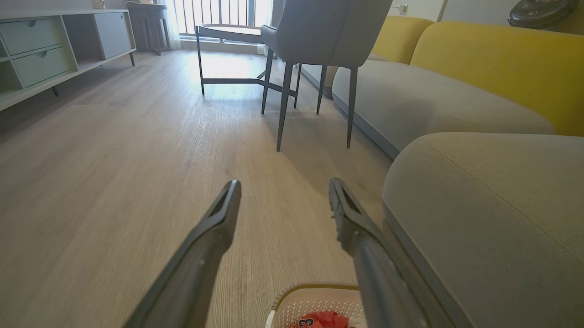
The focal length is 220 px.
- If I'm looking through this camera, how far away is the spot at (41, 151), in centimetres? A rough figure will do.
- 94 cm
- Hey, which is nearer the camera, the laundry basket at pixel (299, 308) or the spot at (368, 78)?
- The laundry basket at pixel (299, 308)
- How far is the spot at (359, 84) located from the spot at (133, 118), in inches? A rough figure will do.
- 54 in
